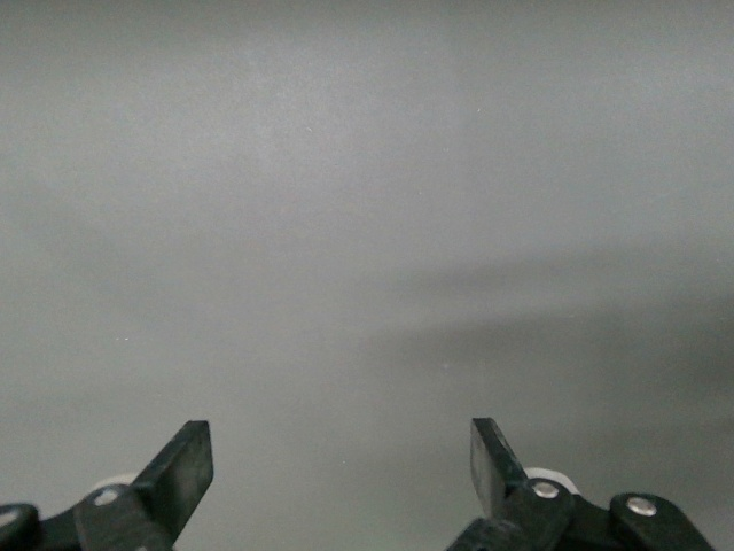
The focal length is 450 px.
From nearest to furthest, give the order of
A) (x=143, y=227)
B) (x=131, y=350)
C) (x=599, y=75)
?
(x=599, y=75)
(x=143, y=227)
(x=131, y=350)

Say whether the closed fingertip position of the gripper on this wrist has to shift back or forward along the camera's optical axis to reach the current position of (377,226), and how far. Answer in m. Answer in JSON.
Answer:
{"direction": "forward", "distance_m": 0.335}

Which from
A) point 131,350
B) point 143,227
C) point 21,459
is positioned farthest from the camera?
point 21,459

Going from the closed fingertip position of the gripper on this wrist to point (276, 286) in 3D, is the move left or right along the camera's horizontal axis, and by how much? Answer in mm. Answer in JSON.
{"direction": "left", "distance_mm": 99}

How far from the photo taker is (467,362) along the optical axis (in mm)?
532

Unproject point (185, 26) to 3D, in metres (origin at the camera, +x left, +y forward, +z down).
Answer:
(0.193, 0.460, -0.264)

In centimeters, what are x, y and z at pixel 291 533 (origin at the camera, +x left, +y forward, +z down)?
(10.5, 59.1, 33.8)

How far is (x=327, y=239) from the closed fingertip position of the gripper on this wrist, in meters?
0.359

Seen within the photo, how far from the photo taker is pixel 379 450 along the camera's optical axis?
0.560 meters

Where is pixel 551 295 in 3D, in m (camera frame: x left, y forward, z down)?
(-0.208, 0.511, 0.017)

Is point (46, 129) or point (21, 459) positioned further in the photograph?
point (21, 459)

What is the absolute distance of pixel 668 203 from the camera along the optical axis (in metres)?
0.485

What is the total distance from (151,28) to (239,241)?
238 millimetres

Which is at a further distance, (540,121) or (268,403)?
(268,403)

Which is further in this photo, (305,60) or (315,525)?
(315,525)

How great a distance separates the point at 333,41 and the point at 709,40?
1.256ft

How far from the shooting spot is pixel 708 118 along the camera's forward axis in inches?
18.31

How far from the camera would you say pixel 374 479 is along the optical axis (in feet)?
1.869

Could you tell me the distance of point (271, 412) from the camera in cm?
55.3

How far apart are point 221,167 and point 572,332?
0.444 metres

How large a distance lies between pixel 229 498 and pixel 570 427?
44.7 cm

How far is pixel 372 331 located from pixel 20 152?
0.444 meters

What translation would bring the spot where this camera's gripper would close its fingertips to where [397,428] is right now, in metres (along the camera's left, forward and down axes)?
(-0.044, 0.389, 0.122)

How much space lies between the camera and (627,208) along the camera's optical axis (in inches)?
19.20

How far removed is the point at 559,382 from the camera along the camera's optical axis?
0.534m

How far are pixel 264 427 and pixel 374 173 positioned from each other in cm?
33.9

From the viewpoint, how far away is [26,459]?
57.6cm
